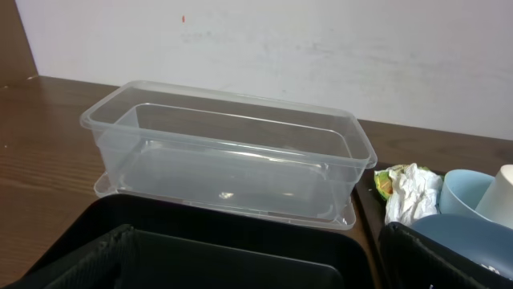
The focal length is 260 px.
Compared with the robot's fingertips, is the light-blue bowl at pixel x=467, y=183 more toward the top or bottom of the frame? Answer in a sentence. The light-blue bowl at pixel x=467, y=183 is closer to the top edge than the robot's fingertips.
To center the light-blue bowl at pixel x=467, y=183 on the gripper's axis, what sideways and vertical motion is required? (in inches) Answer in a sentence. The alignment correction needed for the light-blue bowl at pixel x=467, y=183 in the end effector's frame is 12.1 in right and 5.7 in down.
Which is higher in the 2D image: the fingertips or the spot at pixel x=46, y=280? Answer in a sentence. The fingertips are higher in the 2D image.
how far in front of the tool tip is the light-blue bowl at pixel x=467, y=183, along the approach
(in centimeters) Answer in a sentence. Counting only the direction the gripper points, the light-blue bowl at pixel x=467, y=183 is ahead of the jaw tips by 24.6 cm.
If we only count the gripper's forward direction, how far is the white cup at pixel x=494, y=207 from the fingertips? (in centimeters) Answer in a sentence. The remaining forward travel before the fingers are even with the white cup at pixel x=494, y=207 is 16.9 cm.
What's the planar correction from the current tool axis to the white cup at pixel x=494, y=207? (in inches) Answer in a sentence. In the tool frame, pointing the fingers straight at the white cup at pixel x=494, y=207 calls for a shift of 10.8 in right and 4.9 in down.
